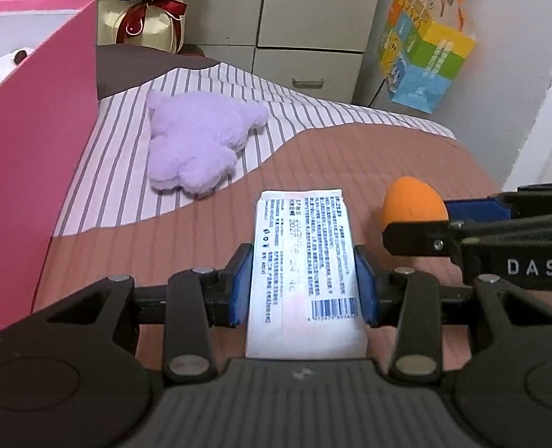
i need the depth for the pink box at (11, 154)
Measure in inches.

around 5.5 in

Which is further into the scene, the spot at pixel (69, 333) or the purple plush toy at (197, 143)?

the purple plush toy at (197, 143)

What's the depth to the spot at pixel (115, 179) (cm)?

around 25.4 cm

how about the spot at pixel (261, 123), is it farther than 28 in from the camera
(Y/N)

N

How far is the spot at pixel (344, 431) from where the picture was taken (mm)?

around 51 mm

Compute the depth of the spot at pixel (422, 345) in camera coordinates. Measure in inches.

around 2.6 in

